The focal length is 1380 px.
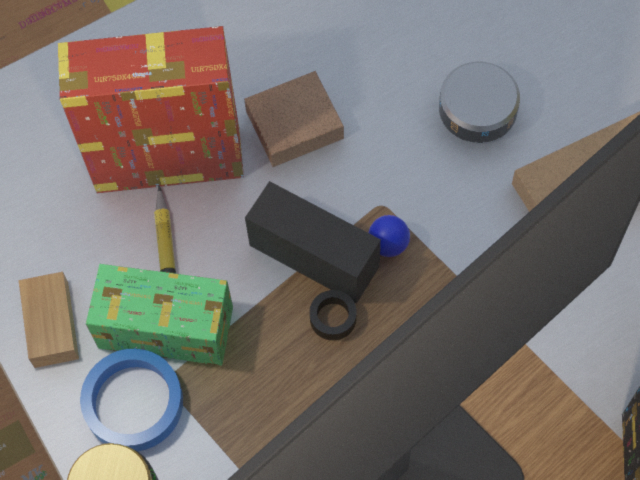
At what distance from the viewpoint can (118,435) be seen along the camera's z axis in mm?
1329

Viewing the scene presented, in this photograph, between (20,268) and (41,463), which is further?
(41,463)

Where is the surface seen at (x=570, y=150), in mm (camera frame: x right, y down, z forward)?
(261, -93, 1433)

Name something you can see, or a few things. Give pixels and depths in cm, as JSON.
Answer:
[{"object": "block", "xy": [313, 241], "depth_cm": 135.7}]

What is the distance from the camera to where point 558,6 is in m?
1.544

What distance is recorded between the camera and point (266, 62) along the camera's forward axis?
1523 millimetres

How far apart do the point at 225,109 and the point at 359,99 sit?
0.726 ft

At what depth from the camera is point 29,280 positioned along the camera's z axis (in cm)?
139.2

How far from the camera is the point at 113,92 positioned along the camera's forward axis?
127.9 cm

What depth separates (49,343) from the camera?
4.476 ft

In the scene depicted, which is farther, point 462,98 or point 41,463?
point 41,463

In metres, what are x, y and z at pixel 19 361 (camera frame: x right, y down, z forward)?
(-0.303, 0.123, 1.388)

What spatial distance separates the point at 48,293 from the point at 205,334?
7.16 inches

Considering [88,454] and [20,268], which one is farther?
[20,268]

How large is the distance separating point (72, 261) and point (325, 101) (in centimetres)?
31.5

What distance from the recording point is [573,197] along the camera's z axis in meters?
0.947

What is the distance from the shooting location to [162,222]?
1.429 m

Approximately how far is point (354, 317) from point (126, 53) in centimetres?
34.3
